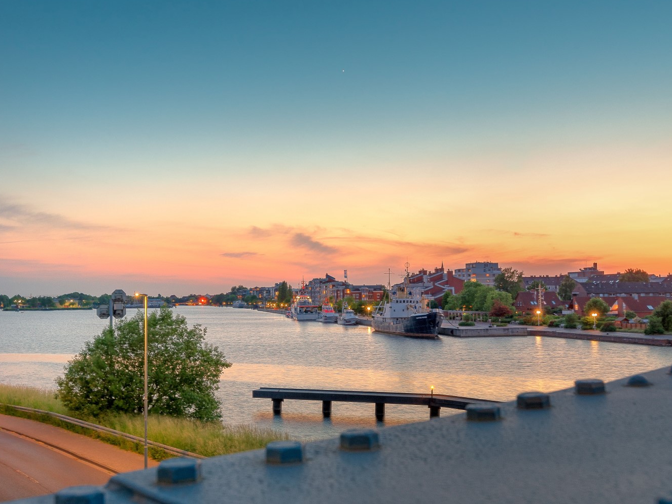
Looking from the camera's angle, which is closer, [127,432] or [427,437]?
[427,437]

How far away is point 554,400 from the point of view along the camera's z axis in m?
4.95

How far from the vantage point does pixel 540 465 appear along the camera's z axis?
327cm

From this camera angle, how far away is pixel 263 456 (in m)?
3.53

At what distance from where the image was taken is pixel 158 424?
26528 millimetres

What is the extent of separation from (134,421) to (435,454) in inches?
1062

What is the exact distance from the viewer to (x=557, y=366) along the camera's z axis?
6393 cm

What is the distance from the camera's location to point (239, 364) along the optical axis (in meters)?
68.4

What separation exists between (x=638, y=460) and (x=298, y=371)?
198 feet

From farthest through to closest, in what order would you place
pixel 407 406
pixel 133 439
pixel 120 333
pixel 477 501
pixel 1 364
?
pixel 1 364, pixel 407 406, pixel 120 333, pixel 133 439, pixel 477 501

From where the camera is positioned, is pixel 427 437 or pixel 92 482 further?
pixel 92 482

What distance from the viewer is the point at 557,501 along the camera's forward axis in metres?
2.71

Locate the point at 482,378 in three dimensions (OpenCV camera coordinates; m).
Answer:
(13.77, 12.01, 56.43)

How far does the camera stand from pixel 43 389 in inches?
1955

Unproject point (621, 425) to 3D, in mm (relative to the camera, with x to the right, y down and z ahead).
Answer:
(1896, 1159, 4025)

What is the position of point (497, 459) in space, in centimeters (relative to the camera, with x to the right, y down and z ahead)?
(92, 119, 341)

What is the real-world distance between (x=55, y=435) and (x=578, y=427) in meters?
27.4

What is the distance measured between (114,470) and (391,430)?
19.4 m

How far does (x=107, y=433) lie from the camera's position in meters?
25.0

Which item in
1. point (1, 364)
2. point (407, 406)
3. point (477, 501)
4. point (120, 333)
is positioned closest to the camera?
point (477, 501)

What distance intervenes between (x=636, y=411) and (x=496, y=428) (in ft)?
3.58

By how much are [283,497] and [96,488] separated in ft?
3.00

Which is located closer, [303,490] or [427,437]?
[303,490]
